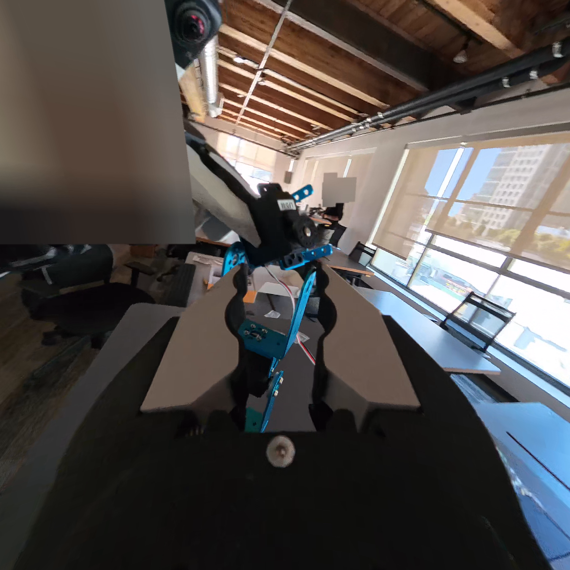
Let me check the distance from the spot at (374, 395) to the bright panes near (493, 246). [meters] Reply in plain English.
About 4.20 m.
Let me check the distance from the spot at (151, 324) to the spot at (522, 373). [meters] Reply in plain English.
About 3.58 m.
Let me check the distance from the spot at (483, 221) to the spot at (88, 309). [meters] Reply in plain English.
About 4.51 m.
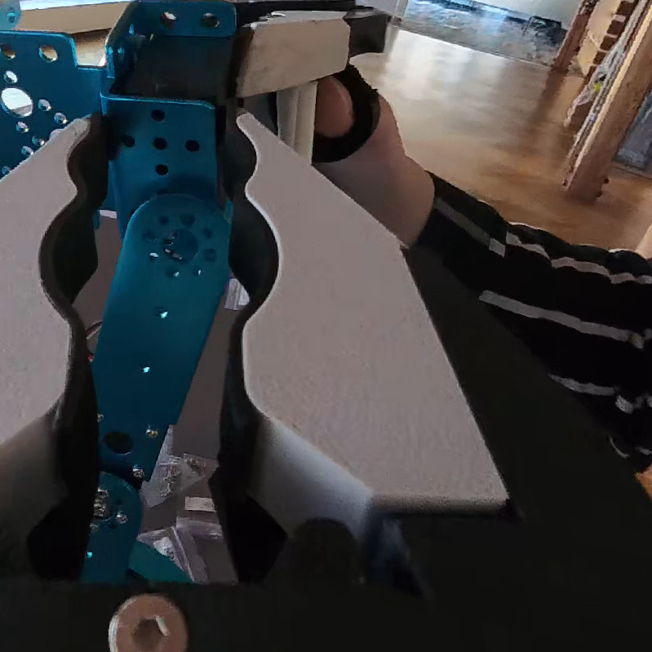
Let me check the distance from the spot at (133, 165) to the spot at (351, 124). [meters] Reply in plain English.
About 0.10 m.
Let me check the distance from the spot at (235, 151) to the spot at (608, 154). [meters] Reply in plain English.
About 5.12 m.
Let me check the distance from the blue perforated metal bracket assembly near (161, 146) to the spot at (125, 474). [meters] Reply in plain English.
About 0.09 m.
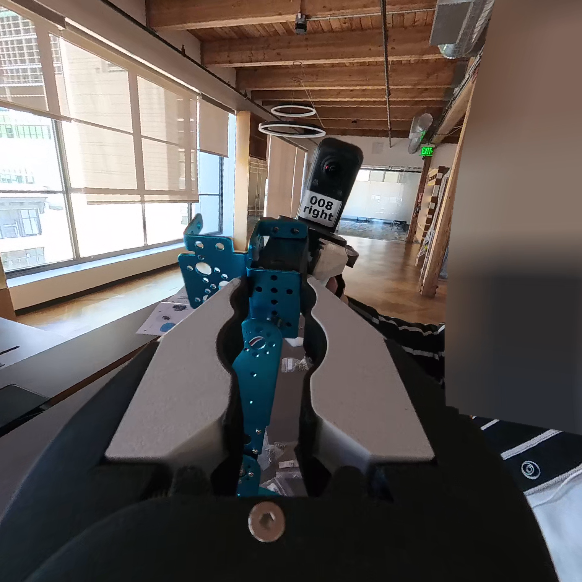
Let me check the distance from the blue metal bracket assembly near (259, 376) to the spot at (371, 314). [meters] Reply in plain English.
About 0.29 m.
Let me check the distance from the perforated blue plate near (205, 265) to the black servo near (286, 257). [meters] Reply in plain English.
About 0.05 m.
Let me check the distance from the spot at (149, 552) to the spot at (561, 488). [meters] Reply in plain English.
About 0.33 m.
